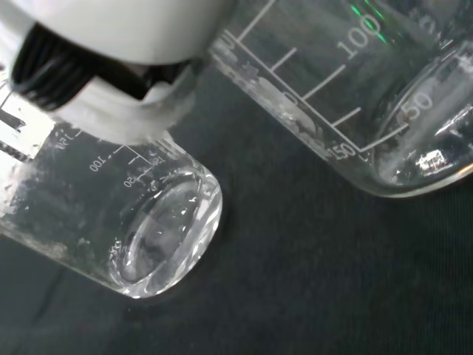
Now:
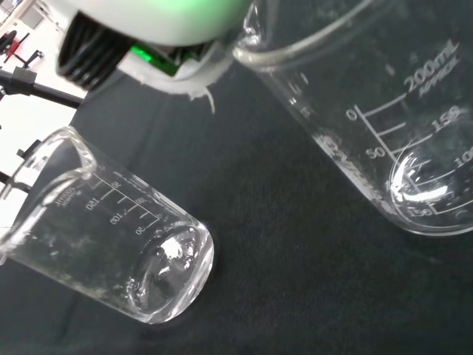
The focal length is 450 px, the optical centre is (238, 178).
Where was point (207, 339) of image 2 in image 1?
[208, 319]
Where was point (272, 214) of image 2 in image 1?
[302, 149]
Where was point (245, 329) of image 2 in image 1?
[262, 303]
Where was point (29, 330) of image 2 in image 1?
[7, 312]
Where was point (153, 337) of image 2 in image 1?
[139, 317]
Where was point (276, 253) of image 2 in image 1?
[308, 198]
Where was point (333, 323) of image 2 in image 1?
[403, 290]
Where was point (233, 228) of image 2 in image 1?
[249, 173]
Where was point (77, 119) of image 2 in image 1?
hidden
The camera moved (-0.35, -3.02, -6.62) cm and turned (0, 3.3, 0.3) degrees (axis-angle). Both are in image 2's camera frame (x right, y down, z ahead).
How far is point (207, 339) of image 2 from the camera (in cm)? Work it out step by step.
Match in image 1: (208, 319)
Lens distortion: small
Without the rotation = (208, 319) rotated by (0, -3.3, -0.3) degrees = (183, 320)
Disparity in x = 183 − 207 = -24 px
Pixels from centre = 183 − 238 = -55 px
Depth = (focal length × move right − pixels from centre × move ahead) ÷ disparity = (450 × (-0.35) − (-55) × (-6.62)) ÷ (-24) = (-157.5 − 364.1) ÷ (-24) = -521.6 ÷ (-24) = 21.7 cm
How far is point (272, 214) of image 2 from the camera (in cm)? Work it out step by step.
Match in image 1: (302, 149)
Lens distortion: small
Without the rotation = (302, 149) rotated by (0, -3.3, -0.3) degrees = (276, 149)
Disparity in y = 149 − 214 = -65 px
Pixels from centre = 149 − 178 = -29 px
Depth = (focal length × move down − pixels from centre × move ahead) ÷ disparity = (450 × (-3.02) − (-29) × (-6.62)) ÷ (-65) = (-1359 − 191.98) ÷ (-65) = -1550.98 ÷ (-65) = 23.9 cm
